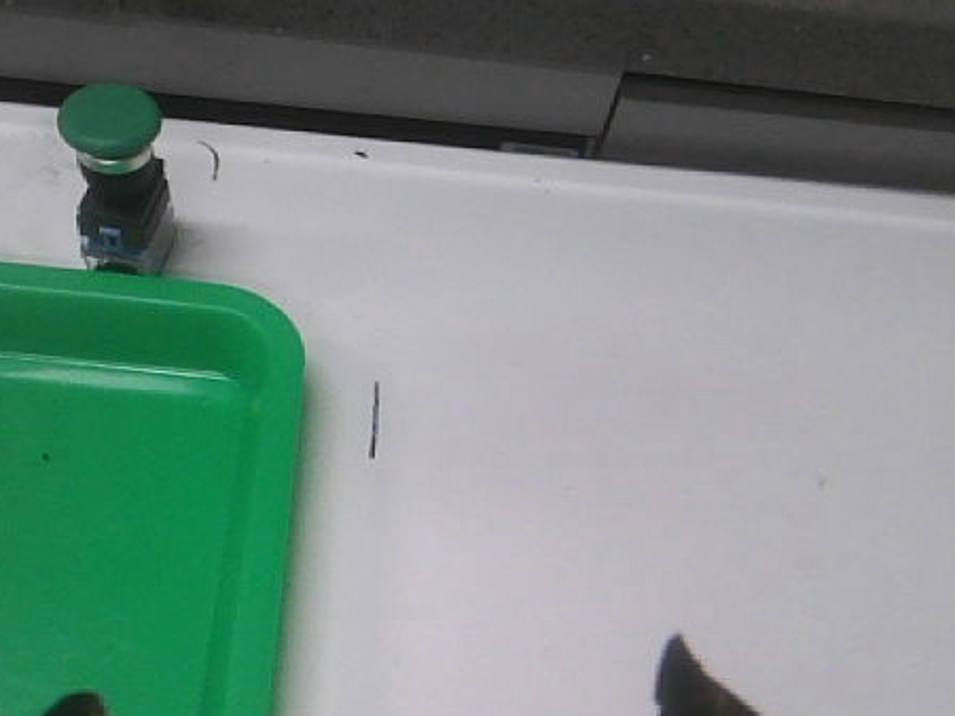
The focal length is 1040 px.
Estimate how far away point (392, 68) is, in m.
0.48
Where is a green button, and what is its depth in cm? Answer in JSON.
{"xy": [109, 121], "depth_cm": 38.5}
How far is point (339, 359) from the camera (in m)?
0.43
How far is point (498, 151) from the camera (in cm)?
51.1
